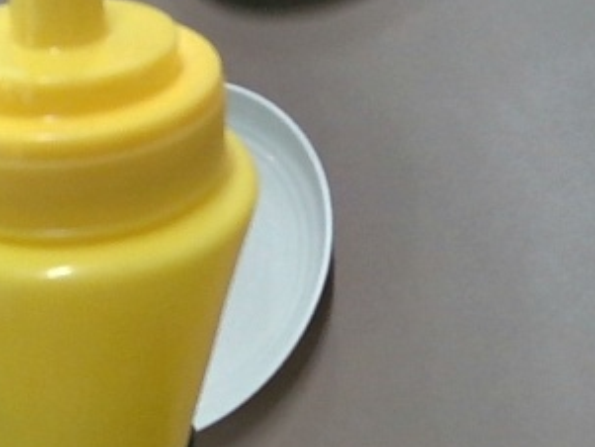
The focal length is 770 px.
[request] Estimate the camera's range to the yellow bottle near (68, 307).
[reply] Around 76 mm.
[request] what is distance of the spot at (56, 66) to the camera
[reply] Its depth is about 74 mm.
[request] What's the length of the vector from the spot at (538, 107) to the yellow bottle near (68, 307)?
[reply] Straight line: 345 mm.
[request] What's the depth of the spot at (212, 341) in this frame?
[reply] 97 mm, roughly.
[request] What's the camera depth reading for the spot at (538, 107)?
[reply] 386 mm or so.
